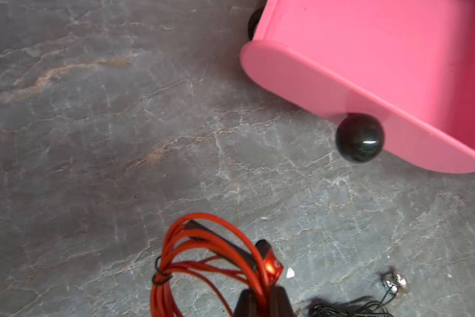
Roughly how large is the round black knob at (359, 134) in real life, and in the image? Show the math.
Physical size ≈ 2.9 cm
Opposite edges: (359, 113), (359, 162)
Size in the image = 162 - 113 = 49 px
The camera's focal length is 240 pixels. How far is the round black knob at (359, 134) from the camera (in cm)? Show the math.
Depth = focal length * physical size / size in the image = 240 * 2.9 / 49 = 14.2 cm
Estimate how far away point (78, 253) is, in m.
0.187
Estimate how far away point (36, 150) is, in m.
0.198
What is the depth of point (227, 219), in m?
0.232
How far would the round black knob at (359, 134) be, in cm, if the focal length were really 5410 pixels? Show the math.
Depth = focal length * physical size / size in the image = 5410 * 2.9 / 49 = 320.2 cm
